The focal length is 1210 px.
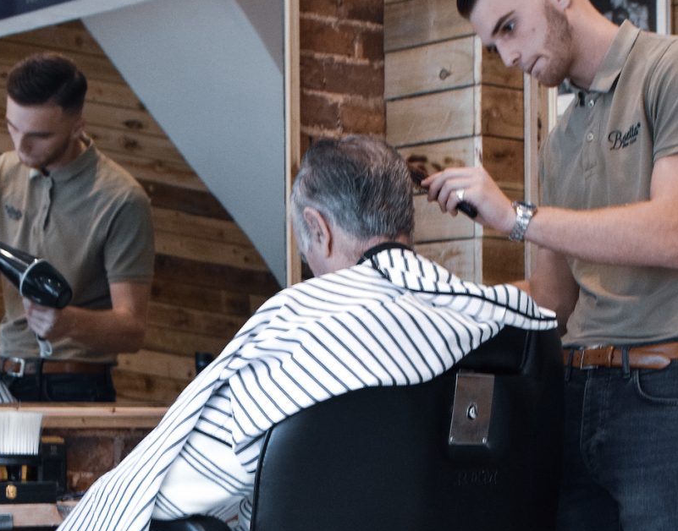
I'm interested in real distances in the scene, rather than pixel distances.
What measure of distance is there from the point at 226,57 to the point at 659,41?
47.2 inches

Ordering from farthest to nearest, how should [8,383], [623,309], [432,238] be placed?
[432,238] → [8,383] → [623,309]

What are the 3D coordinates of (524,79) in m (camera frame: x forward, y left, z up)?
(3.27, -0.50, 0.50)

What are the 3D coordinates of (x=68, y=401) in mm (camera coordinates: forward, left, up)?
(2756, 617, -310)

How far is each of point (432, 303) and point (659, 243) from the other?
45 cm

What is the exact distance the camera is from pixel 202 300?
2.94m

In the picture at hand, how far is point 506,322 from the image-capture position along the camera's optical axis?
1.74 metres

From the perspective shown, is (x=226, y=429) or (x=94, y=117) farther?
(x=94, y=117)

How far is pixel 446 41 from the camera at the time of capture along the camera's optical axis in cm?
324

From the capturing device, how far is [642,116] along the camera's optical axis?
83.3 inches

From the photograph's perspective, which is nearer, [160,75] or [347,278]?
[347,278]

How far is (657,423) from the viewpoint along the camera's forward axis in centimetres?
204

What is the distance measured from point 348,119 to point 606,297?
131cm

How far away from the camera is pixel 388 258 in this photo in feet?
6.02

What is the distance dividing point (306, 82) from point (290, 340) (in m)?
1.64

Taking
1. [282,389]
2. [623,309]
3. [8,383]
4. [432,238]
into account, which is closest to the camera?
[282,389]

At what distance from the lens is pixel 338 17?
3.30 m

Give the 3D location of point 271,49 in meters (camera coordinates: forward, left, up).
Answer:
(3.08, 0.17, 0.55)

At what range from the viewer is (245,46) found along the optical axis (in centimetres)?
304

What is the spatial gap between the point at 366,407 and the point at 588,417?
0.68 m

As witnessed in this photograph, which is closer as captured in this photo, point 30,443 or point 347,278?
point 347,278

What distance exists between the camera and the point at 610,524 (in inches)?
86.2

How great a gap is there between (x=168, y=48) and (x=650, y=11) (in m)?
1.51
